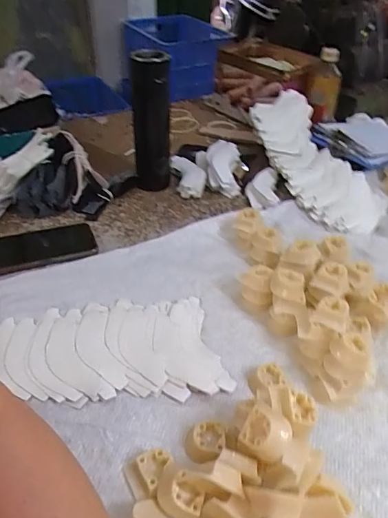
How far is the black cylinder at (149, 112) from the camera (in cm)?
69.9
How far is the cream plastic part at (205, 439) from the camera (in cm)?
38.4
